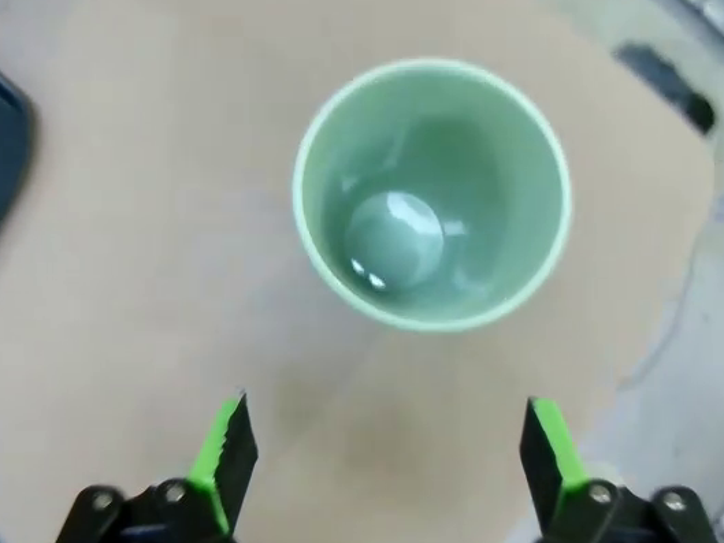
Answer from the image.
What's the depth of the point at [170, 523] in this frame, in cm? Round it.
9 centimeters from the camera.
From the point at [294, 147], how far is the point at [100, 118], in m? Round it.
About 0.15 meters, straight-line.
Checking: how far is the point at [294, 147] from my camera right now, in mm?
The camera is 307 millimeters from the point at [294, 147].
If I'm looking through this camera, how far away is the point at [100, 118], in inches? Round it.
Roughly 12 inches.
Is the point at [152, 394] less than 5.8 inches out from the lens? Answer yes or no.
no
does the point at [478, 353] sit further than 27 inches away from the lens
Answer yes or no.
no
